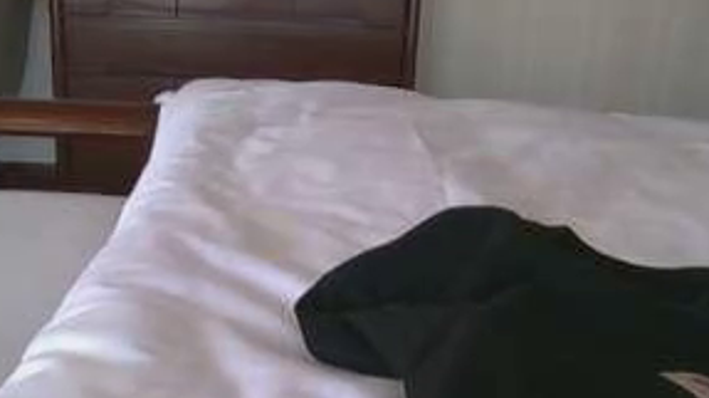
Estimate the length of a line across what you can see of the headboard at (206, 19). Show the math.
True span ≈ 112.6 cm
Opposite edges: (53, 19), (416, 19)
Span in pixels = 416 − 53 = 363 px
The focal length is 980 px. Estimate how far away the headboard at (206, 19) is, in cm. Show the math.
Distance from the camera = focal length × true span ÷ span in pixels = 980 × 112.6 ÷ 363 = 304.0 cm
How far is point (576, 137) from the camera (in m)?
1.252
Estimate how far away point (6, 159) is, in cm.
348.3
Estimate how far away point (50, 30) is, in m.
3.046
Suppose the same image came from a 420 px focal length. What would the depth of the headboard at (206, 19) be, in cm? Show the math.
Distance from the camera = focal length × true span ÷ span in pixels = 420 × 112.6 ÷ 363 = 130.3 cm
